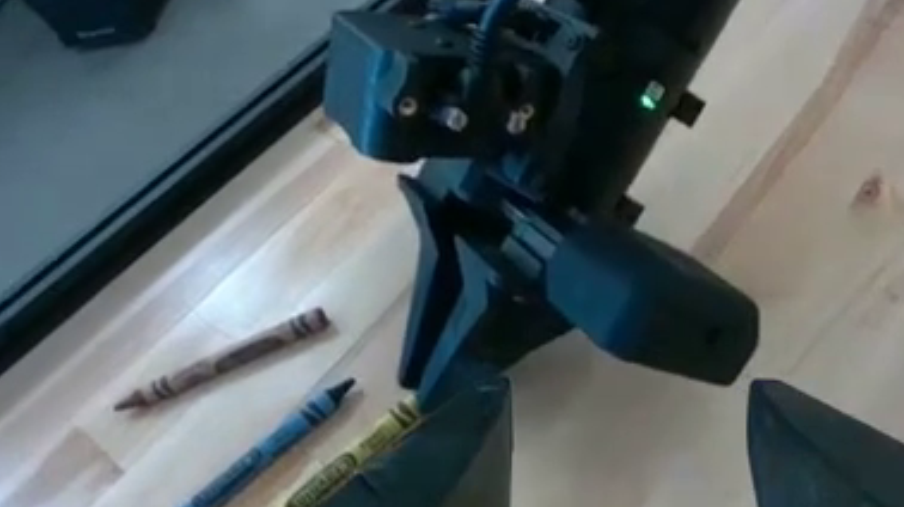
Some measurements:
How far should I advance the hand so its fingertips are level with the blue crayon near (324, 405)? Give it in centimeters.
16.6 cm

How far is the blue crayon displaced sideways from the gripper fingers? Give it in centimeters.
Left 10.2 cm

